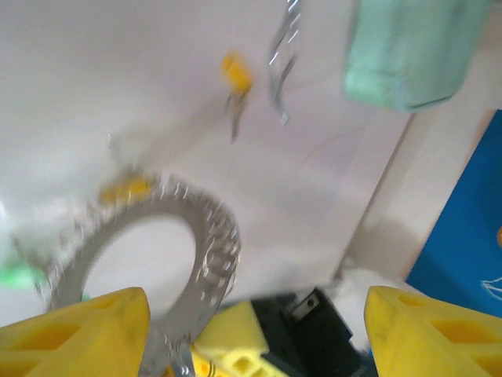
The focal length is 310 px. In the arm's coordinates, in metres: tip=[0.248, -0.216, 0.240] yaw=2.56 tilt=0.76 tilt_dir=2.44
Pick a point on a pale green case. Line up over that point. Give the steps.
Pale green case: at (413, 46)
Spot straight below the gripper: (57, 129)
Gap right in the picture ≈ 0.387 m
Gap up in the picture ≈ 0.034 m
Picture right, in the arm's axes = (cos(yaw), sin(yaw)) = (cos(2.56), sin(2.56)) = (-0.836, 0.549)
Picture up, in the arm's axes = (-sin(yaw), cos(yaw)) = (-0.549, -0.836)
Move = gap right × picture right + gap up × picture up = 0.387 × (-0.836, 0.549) + 0.034 × (-0.549, -0.836) = (-0.342, 0.184) m
Target = tip + move = (0.248, -0.216) + (-0.342, 0.184) = (-0.094, -0.032) m
Length of the move = √((-0.342)² + 0.184²) = 0.388 m
Lined up to begin with (within 0.02 m)? 0.388 ≥ 0.02, so no
